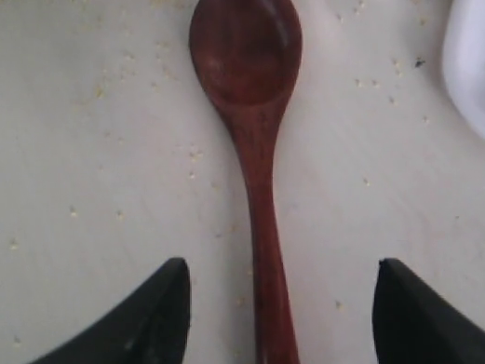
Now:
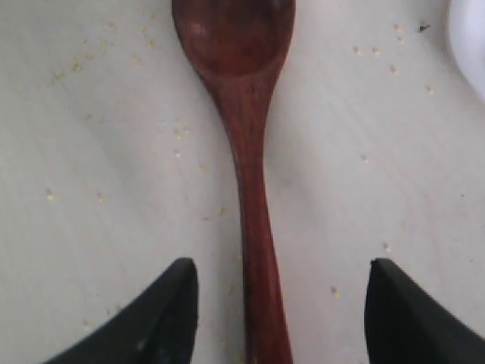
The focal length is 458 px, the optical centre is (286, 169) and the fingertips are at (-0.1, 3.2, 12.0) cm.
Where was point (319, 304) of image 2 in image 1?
[324, 318]
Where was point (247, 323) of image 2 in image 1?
[257, 335]
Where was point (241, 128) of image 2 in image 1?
[252, 153]
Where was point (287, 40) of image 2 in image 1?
[294, 74]
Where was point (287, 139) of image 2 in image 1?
[294, 164]
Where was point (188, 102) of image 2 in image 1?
[203, 129]
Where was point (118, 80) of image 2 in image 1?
[138, 107]
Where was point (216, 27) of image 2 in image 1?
[229, 62]
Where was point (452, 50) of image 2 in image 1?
[446, 84]
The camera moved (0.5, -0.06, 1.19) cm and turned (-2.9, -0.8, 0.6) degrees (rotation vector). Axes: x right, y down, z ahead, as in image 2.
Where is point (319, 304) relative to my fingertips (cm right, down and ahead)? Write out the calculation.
In image 1: (324, 318)
Lens distortion: small
With the camera's turn undone = (324, 318) rotated by (2.9, 0.8, -0.6) degrees = (331, 292)
Shift in x = 331 - 319 = 12 px
Pixels from centre = 331 - 286 = 45 px
Depth = (focal length × move right - pixels from centre × move ahead) / shift = (458 × 0.5 - 45 × 1.19) / 12 = (229 - 53.55) / 12 = 175.45 / 12 = 14.6 cm
Right of the camera = (x - centre x) × depth / focal length = (319 - 286) × 14.6 / 458 = 1.1 cm
Down from the camera = (y - centre y) × depth / focal length = (304 - 169) × 14.6 / 458 = 4.3 cm
From the fingertips = (right, down, depth) - fingertips = (1.1, 4.3, 14.6) - (-0.1, 3.2, 12.0) = (1.2, 1.1, 2.6) cm
If I closed now, would that point be between the fingertips? no
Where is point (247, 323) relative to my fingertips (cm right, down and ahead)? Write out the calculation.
In image 1: (257, 335)
Lens distortion: small
With the camera's turn undone = (257, 335) rotated by (2.9, 0.8, -0.6) degrees = (265, 309)
Shift in x = 265 - 247 = 18 px
Pixels from centre = 265 - 286 = -21 px
Depth = (focal length × move right - pixels from centre × move ahead) / shift = (458 × 0.5 - (-21) × 1.19) / 18 = (229 - (-24.99)) / 18 = 253.99 / 18 = 14.1 cm
Right of the camera = (x - centre x) × depth / focal length = (247 - 286) × 14.1 / 458 = -1.2 cm
Down from the camera = (y - centre y) × depth / focal length = (323 - 169) × 14.1 / 458 = 4.7 cm
From the fingertips = (right, down, depth) - fingertips = (-1.2, 4.7, 14.1) - (-0.1, 3.2, 12.0) = (-1.1, 1.5, 2.1) cm
If I closed now, would that point be between the fingertips? no
